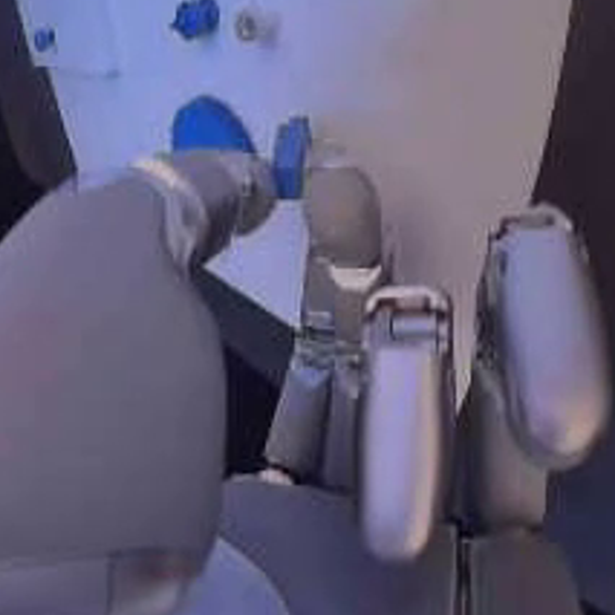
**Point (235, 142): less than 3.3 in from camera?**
no

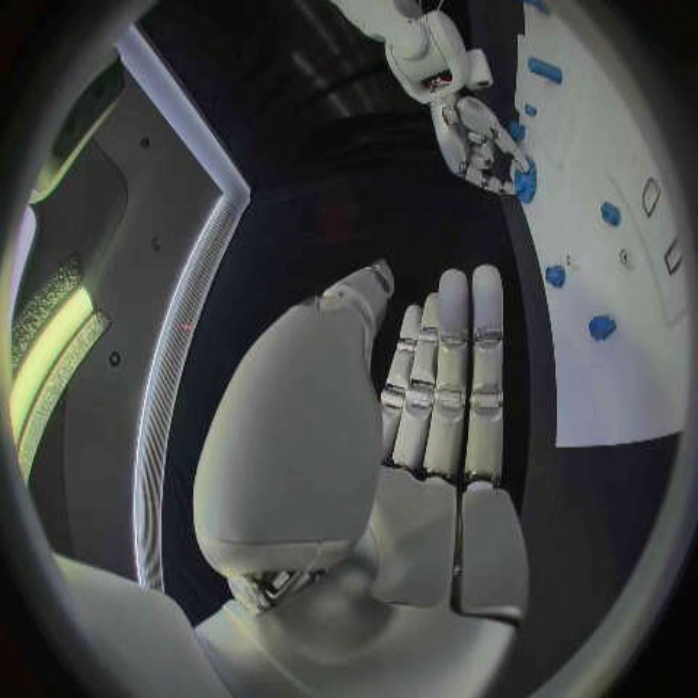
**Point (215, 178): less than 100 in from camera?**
yes

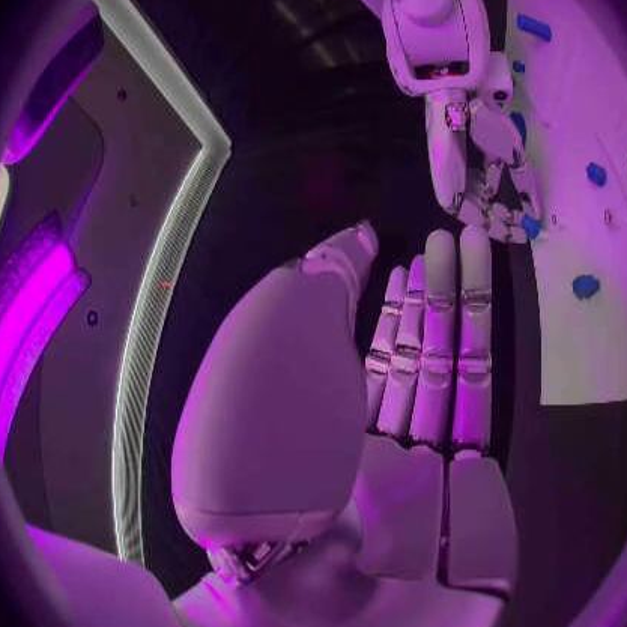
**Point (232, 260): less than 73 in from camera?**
yes

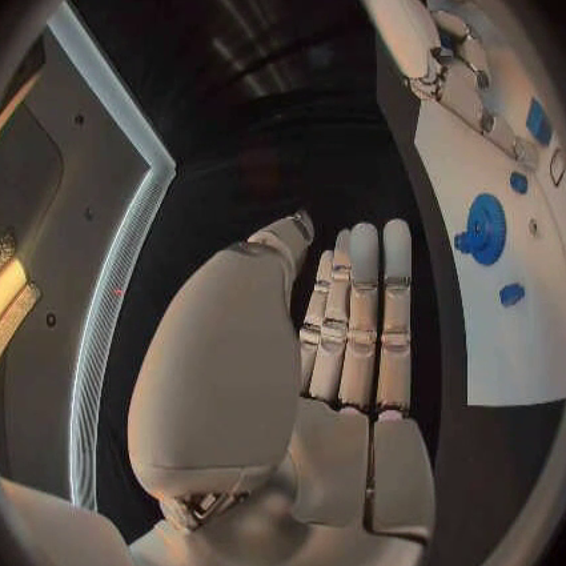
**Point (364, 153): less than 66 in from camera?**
yes

